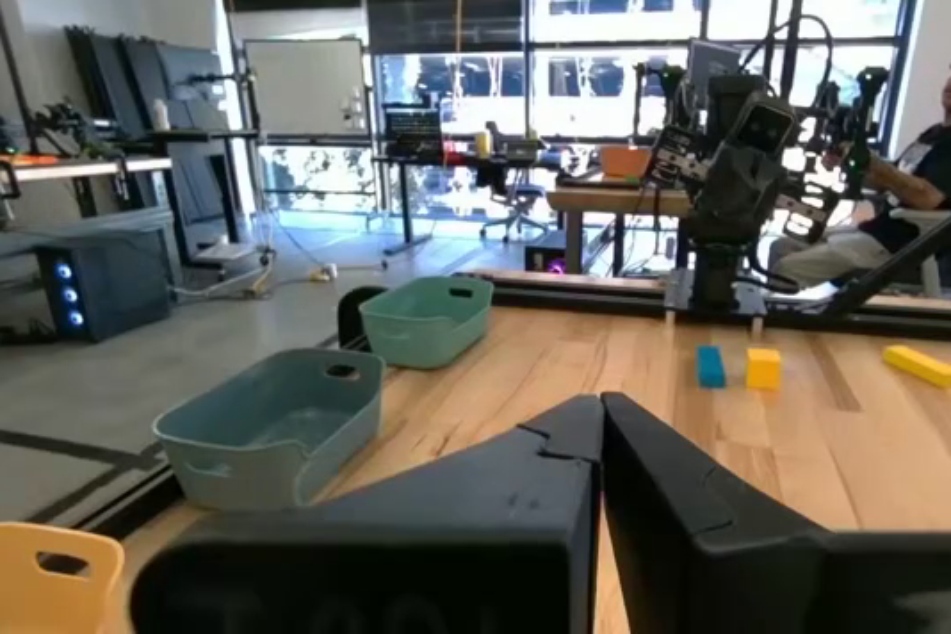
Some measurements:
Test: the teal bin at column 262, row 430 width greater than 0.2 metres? no
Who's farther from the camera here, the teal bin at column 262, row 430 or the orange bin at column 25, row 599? teal bin
